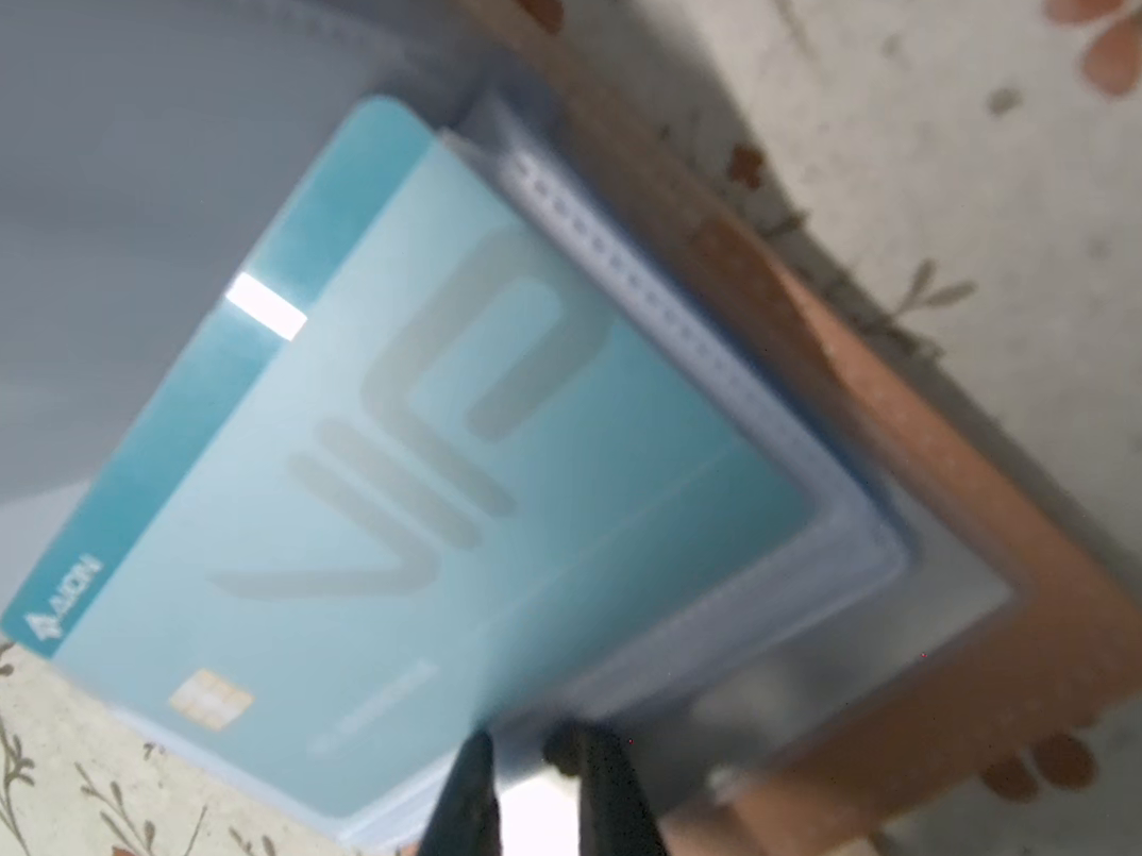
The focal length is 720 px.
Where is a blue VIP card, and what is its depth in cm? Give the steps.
Position in the image: (419, 488)
Edge pixels: (183, 354), (604, 656)
Size in the image = √((604 − 183)² + (656 − 354)²) = 518 px
Real size ≈ 5.4 cm
Depth = focal length × real size / size in the image = 720 × 5.4 / 518 = 7.5 cm
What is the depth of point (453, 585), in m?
0.079
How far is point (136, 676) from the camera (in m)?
0.086
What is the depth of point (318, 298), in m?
0.065
